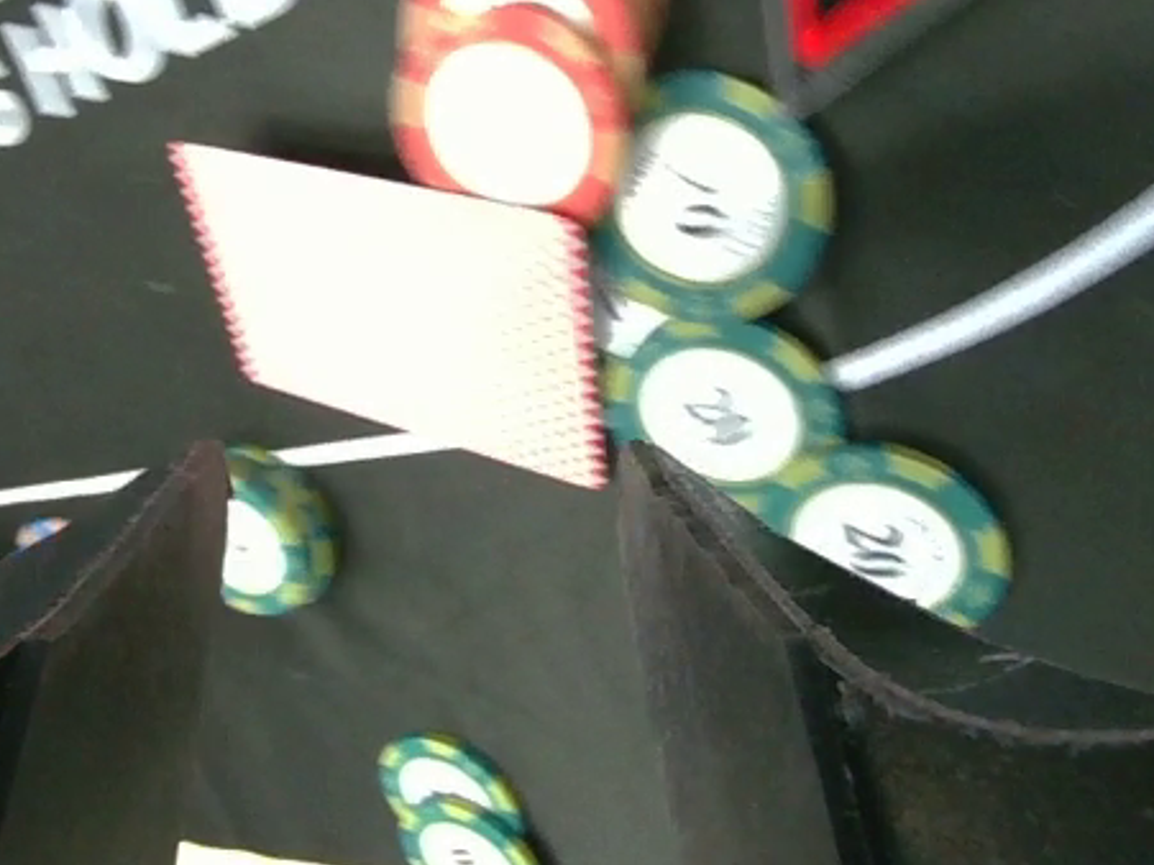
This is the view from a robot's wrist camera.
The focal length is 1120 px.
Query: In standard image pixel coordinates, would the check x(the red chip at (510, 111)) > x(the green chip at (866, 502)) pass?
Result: no
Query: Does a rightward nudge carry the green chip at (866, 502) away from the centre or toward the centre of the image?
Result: away from the centre
